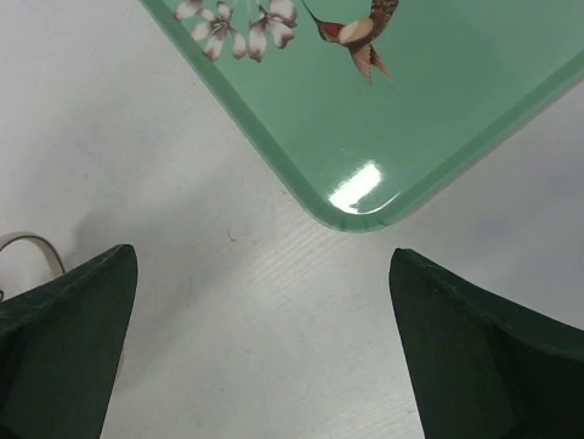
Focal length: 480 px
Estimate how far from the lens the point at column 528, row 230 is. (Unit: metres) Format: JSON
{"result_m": 0.300}
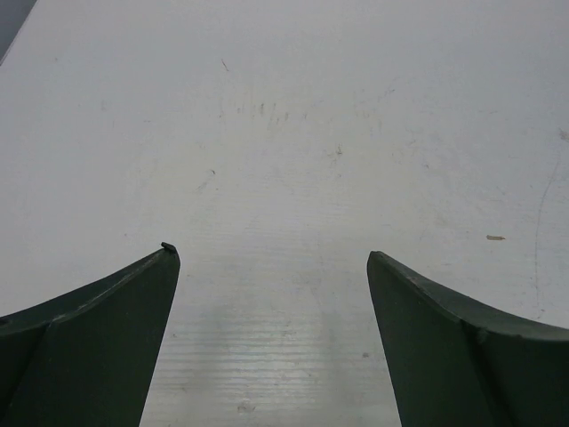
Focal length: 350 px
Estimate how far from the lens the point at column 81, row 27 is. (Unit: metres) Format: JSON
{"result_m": 0.327}
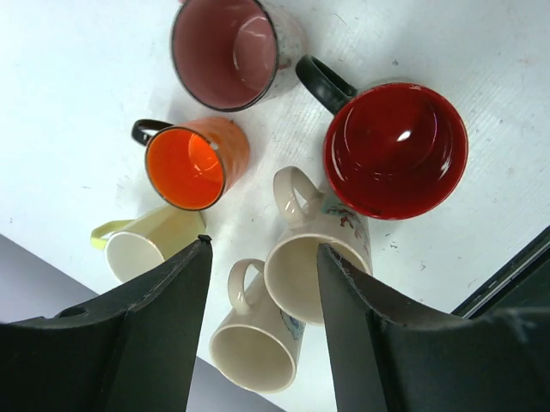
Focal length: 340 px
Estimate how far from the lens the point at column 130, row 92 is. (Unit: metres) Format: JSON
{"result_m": 0.413}
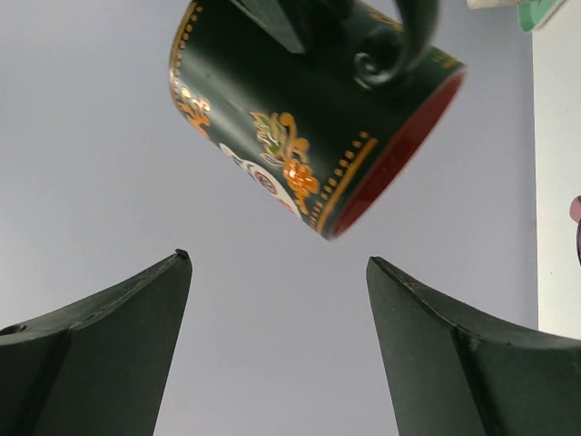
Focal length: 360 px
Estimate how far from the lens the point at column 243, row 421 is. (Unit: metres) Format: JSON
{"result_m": 0.702}
